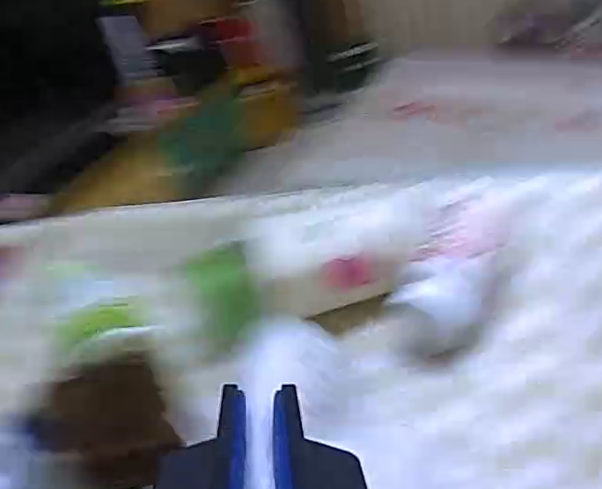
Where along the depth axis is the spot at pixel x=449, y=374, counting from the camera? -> 278 millimeters.
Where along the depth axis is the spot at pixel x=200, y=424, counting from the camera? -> 285 millimeters.
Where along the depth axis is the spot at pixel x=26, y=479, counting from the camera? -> 270 millimeters.
